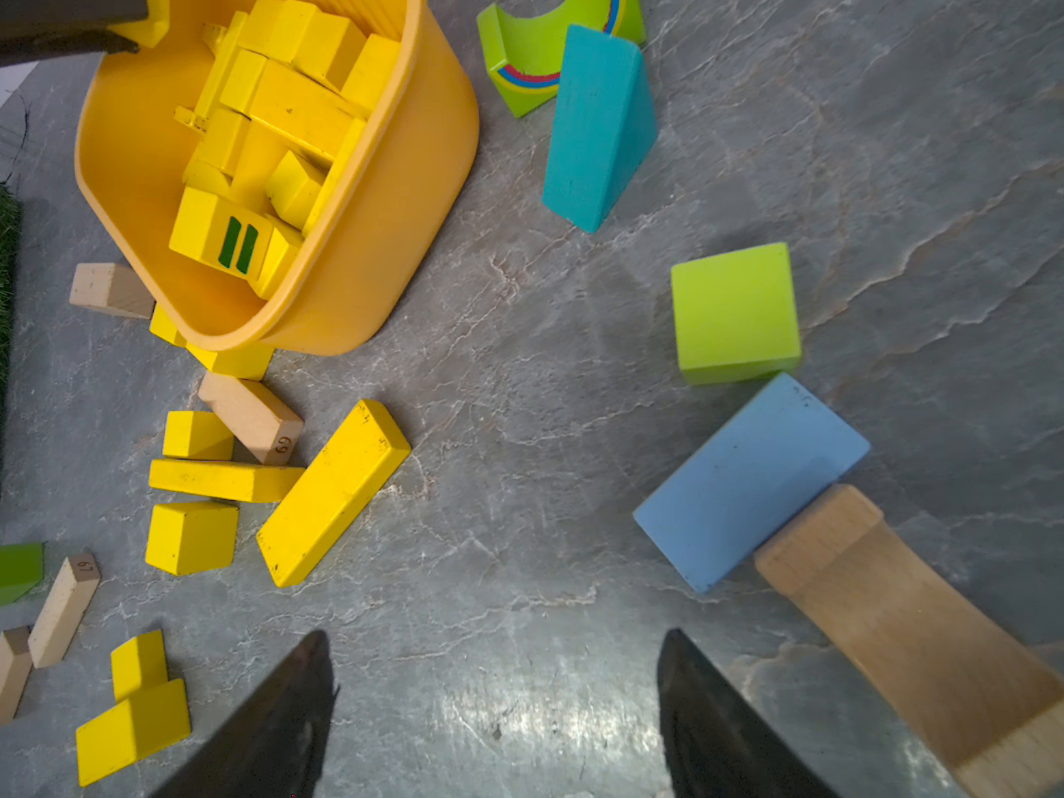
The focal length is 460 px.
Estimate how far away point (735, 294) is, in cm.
12.8
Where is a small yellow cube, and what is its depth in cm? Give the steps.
Pixel: (138, 658)
Opposite edges: (111, 670), (166, 662)
Apparent size = √((166 − 111)² + (670 − 662)²) = 56 px
Real size ≈ 3.4 cm
Depth = focal length × real size ÷ apparent size = 460 × 3.4 ÷ 56 = 27.9 cm
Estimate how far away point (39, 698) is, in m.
0.342
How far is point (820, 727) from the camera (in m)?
0.130
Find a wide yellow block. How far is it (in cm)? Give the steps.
Pixel: (365, 451)
Opposite edges: (269, 568), (391, 418)
Apparent size = √((391 − 269)² + (568 − 418)²) = 193 px
Real size ≈ 9.3 cm
Depth = focal length × real size ÷ apparent size = 460 × 9.3 ÷ 193 = 22.2 cm
